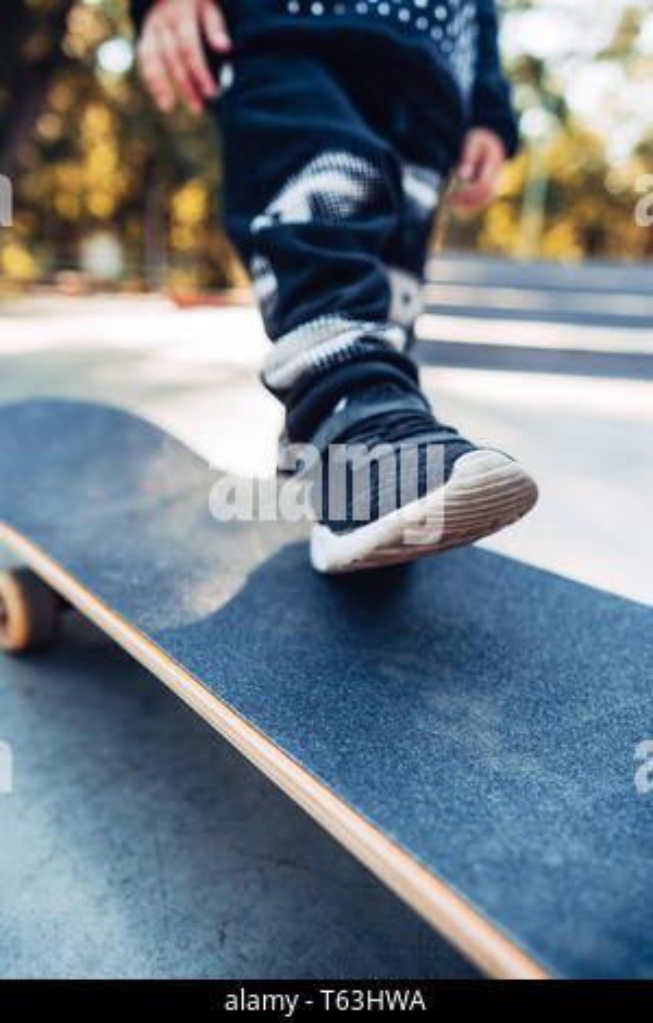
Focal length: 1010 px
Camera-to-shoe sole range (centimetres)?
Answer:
46.4
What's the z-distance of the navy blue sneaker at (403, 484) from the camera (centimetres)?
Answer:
48.8
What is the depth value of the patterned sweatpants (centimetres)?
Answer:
58.5
